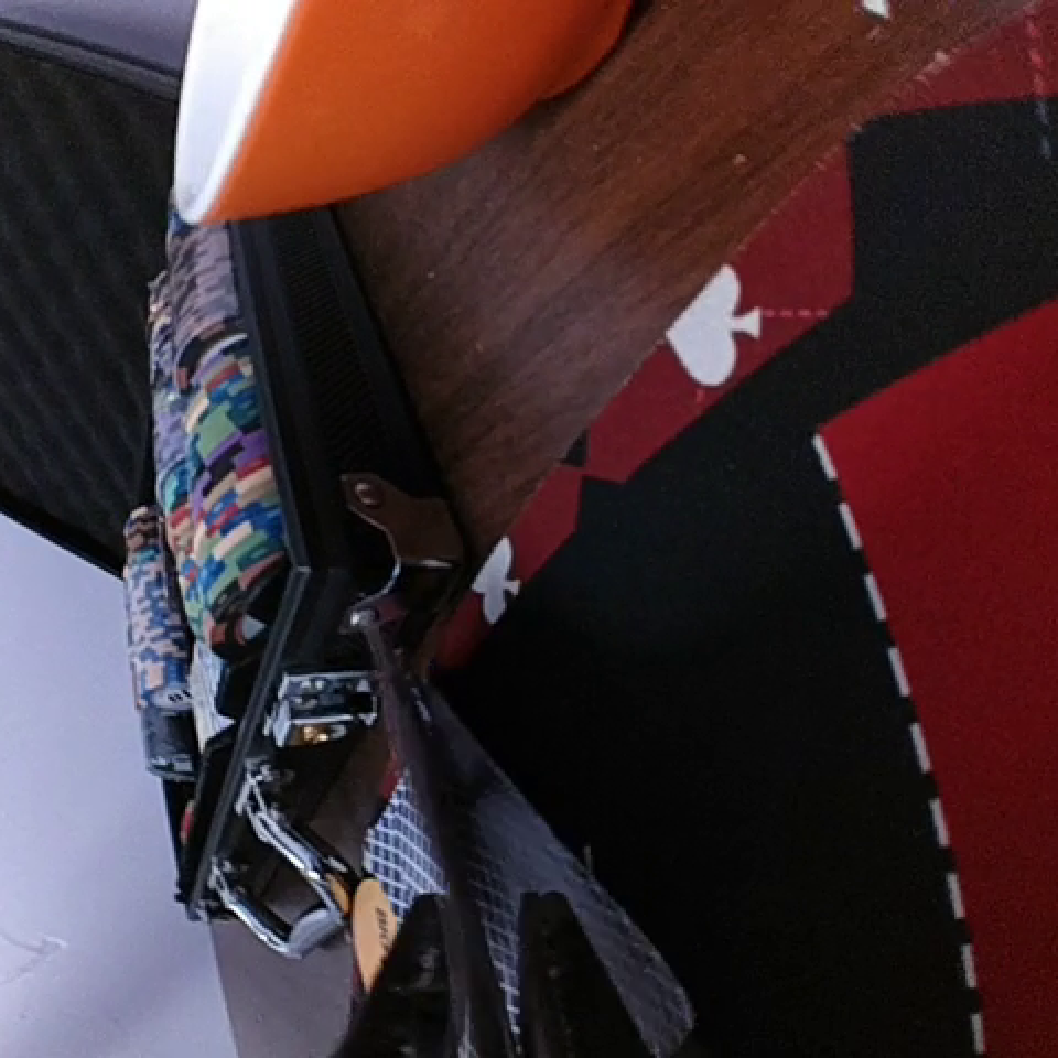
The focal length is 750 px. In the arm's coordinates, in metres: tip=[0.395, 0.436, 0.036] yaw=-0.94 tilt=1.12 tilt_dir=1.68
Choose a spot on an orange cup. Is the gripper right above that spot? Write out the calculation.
Orange cup: at (318, 100)
Going straight down, the gripper lands at: (528, 913)
Error right in the picture: about 0.017 m (measured in the arm's xy plane; from this camera angle, the point appears left of the landing spot)
Error up in the picture: about 0.099 m
Picture right, in the arm's axes = (cos(yaw), sin(yaw)) = (cos(-0.94), sin(-0.94)) = (0.590, -0.808)
Picture up, in the arm's axes = (-sin(yaw), cos(yaw)) = (0.808, 0.590)
Move = error right * picture right + error up * picture up = 0.017 * (0.590, -0.808) + 0.099 * (0.808, 0.590) = (0.090, 0.045) m
Goal = tip + move = (0.395, 0.436) + (0.090, 0.045) = (0.485, 0.481) m
Length of the move = sqrt(0.090^2 + 0.045^2) = 0.101 m
Lined up (within 0.02 m)? 0.101 >= 0.02, so no
